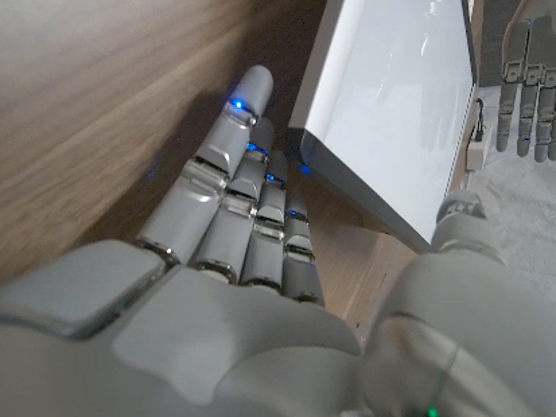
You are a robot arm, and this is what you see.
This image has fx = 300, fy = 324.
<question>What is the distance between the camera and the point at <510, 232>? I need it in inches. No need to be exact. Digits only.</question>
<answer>27</answer>
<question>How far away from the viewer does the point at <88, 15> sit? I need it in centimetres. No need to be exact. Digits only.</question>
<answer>12</answer>
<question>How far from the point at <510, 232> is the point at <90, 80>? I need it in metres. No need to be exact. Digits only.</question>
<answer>0.86</answer>
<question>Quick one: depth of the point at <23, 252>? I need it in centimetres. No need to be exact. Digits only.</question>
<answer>12</answer>
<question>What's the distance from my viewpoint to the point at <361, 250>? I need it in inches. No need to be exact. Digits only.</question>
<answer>14</answer>
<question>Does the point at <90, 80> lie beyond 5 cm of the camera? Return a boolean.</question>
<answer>True</answer>
